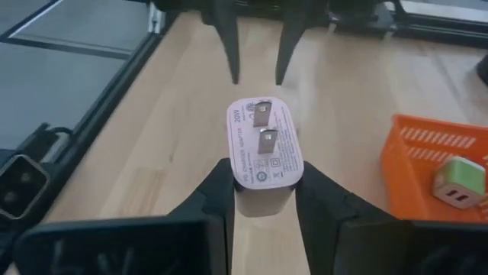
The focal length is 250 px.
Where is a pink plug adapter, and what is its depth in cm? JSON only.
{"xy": [267, 159], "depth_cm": 9.5}
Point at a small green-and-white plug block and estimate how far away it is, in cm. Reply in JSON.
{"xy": [460, 187], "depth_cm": 23.9}
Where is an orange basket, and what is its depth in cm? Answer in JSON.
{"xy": [425, 140], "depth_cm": 26.8}
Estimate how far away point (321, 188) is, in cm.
8.1
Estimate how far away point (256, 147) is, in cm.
9.8
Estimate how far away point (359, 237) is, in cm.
5.8
